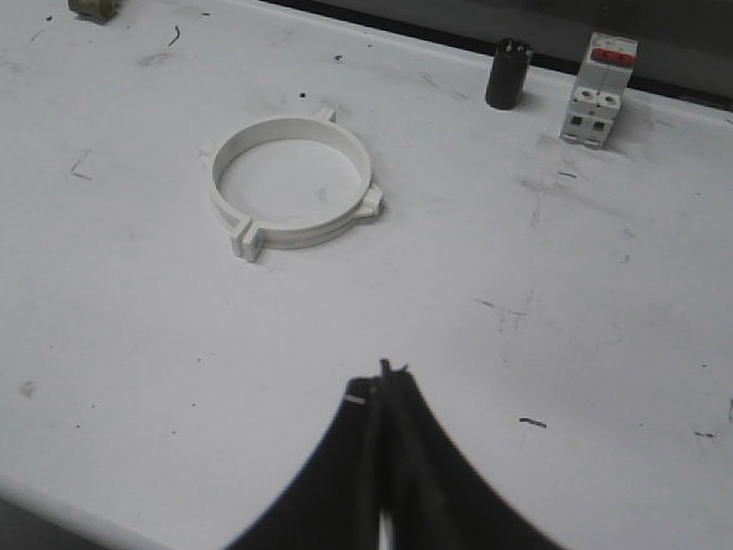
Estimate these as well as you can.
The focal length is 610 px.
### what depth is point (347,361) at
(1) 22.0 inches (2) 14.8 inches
2

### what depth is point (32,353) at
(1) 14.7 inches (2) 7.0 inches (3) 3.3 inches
1

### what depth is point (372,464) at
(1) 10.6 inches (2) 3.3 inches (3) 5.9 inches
2

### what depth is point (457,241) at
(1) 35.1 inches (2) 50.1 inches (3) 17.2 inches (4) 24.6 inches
3

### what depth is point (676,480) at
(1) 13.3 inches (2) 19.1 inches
1

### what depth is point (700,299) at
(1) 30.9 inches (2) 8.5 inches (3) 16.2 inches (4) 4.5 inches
3

